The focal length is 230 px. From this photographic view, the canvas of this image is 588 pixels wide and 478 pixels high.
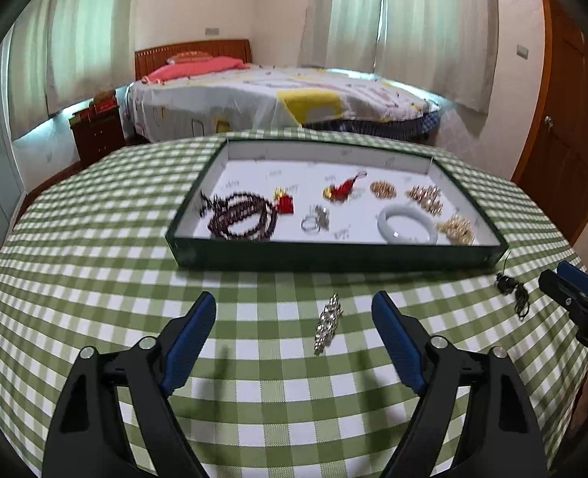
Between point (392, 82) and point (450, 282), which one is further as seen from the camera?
point (392, 82)

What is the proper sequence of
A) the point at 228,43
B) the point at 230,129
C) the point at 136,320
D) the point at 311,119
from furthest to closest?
the point at 228,43 > the point at 230,129 > the point at 311,119 > the point at 136,320

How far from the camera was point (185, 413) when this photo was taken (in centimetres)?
10.0

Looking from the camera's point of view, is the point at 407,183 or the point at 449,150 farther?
the point at 449,150

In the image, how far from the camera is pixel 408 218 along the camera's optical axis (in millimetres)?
248

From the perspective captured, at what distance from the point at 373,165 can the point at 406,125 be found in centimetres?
91.7

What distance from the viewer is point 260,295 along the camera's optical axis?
17.0 cm

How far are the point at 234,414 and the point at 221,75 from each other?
1.713m

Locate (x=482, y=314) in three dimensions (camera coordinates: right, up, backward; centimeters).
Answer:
(17.2, -7.0, -15.5)

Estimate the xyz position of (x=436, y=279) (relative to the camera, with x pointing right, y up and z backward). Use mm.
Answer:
(132, -38, -186)

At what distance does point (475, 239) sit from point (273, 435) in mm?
292

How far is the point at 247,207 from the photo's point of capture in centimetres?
23.3

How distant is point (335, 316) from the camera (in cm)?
15.5

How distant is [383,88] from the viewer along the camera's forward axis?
3.496 feet

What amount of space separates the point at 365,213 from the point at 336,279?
0.100 metres

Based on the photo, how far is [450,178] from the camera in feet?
0.926

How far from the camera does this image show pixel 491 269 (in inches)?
7.68

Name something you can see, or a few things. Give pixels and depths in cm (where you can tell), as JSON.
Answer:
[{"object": "counter", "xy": [85, 232]}, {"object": "jewelry tray", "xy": [333, 255], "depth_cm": 17.1}, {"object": "silver chain", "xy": [328, 323]}]
